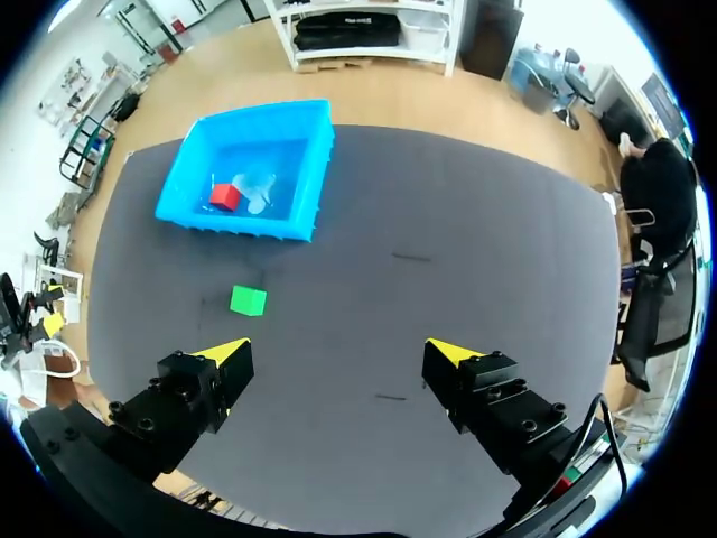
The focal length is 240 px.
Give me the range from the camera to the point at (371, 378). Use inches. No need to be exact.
10 in or so.
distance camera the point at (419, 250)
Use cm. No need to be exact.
26 cm or so.
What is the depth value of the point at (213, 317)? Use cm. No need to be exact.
The depth is 28 cm.
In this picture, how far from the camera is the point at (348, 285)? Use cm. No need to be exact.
It's roughly 27 cm from the lens.
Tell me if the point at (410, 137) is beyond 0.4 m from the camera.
no
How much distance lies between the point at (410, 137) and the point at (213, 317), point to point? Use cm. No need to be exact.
Around 37 cm, point to point.
